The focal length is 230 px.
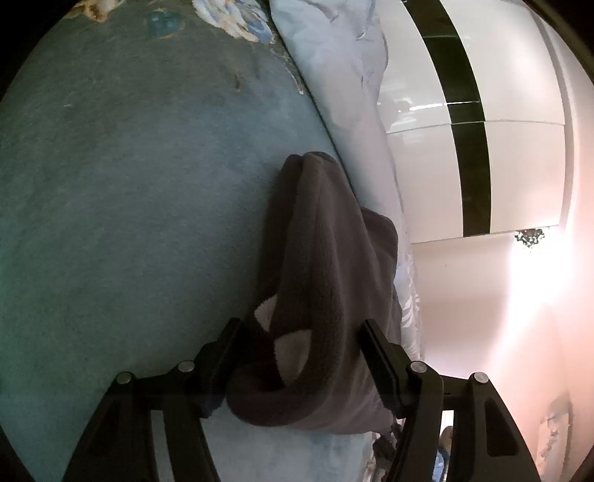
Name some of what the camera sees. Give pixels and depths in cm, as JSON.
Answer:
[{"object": "dark fleece garment", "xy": [323, 278], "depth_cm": 11.0}]

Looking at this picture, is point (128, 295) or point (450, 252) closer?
point (128, 295)

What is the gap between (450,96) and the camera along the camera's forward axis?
911 mm

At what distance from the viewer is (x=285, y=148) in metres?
0.205

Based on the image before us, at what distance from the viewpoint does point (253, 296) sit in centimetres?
14.5

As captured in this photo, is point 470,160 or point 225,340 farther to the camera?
point 470,160

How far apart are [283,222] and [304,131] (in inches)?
5.91

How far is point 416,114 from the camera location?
108.9 centimetres

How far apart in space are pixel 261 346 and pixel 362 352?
2.09 inches

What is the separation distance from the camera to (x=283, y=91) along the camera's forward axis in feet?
0.698

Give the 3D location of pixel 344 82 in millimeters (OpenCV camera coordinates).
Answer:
(73, -286, 279)

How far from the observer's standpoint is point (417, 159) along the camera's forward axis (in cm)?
131.1

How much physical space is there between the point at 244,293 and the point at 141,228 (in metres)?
0.075

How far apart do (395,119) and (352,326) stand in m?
1.510

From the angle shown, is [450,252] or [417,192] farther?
[450,252]

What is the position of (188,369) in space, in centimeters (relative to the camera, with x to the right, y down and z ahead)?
(-4.2, 4.2, 7.3)

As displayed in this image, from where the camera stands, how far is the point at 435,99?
3.183ft

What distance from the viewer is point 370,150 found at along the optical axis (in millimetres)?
354
